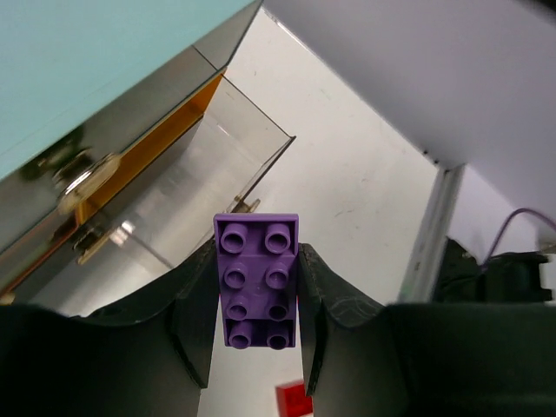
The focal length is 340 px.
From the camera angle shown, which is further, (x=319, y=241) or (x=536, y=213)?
(x=536, y=213)

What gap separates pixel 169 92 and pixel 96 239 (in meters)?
0.157

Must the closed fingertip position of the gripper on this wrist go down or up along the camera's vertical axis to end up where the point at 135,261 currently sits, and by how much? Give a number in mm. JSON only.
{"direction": "down", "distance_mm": 35}

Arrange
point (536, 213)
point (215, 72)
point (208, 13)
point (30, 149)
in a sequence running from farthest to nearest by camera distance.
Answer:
point (536, 213) > point (215, 72) > point (208, 13) > point (30, 149)

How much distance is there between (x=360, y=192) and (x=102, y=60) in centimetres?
43.1

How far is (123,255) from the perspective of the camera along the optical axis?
35.3cm

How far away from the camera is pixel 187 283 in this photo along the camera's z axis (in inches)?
3.78

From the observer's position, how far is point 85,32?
0.161 meters

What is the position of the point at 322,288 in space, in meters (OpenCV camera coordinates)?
(0.014, 0.021, 0.092)

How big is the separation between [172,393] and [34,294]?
11.70 inches

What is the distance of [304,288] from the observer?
0.352 ft

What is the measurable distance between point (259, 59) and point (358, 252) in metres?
0.329

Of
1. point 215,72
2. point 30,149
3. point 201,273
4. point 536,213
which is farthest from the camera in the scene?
point 536,213

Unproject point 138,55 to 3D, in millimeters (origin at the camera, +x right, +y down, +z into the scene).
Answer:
(-66, -78, 169)

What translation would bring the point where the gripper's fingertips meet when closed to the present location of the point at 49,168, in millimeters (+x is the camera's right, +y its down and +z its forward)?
(-95, -36, 4)

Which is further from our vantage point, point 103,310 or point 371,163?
point 371,163

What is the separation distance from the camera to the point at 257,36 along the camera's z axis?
21.27 inches

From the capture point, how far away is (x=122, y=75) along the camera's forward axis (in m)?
0.162

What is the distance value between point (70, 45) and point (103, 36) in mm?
16

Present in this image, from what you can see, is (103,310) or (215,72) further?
(215,72)

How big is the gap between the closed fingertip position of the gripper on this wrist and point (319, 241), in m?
0.325

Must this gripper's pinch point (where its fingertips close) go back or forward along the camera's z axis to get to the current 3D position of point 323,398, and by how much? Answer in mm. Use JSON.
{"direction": "back", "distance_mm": 78}

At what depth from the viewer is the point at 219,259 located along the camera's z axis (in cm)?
13.5

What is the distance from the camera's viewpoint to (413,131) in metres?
0.670

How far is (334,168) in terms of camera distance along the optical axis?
520mm

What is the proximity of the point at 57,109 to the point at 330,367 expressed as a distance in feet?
0.490

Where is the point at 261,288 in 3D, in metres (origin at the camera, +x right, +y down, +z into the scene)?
(-0.004, 0.032, 0.140)
